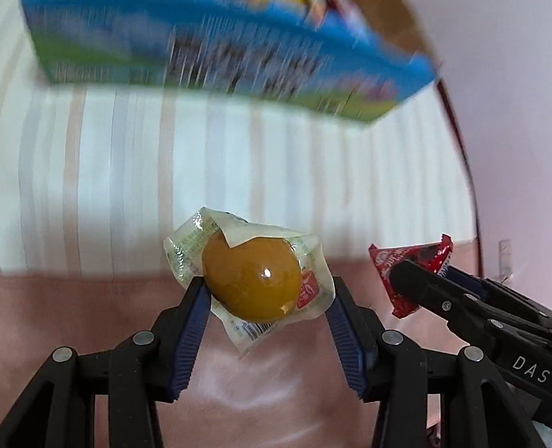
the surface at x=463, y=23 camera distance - 124cm
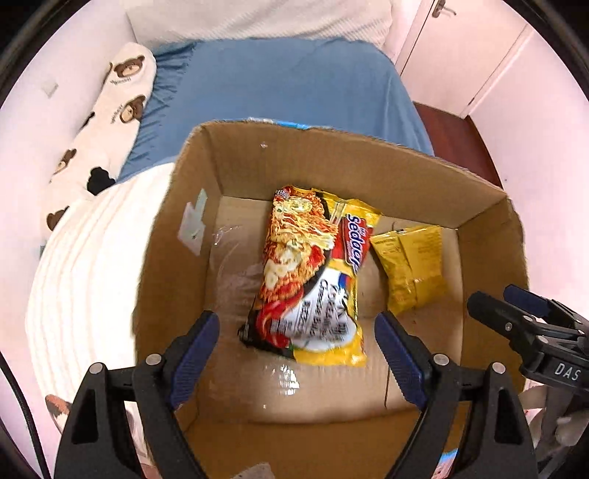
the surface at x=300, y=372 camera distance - 20cm
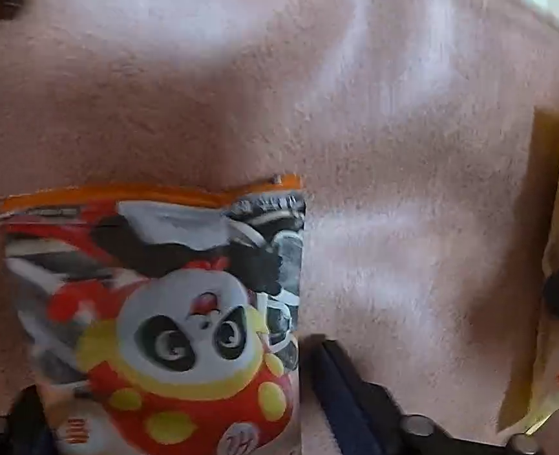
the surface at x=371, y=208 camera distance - 12cm
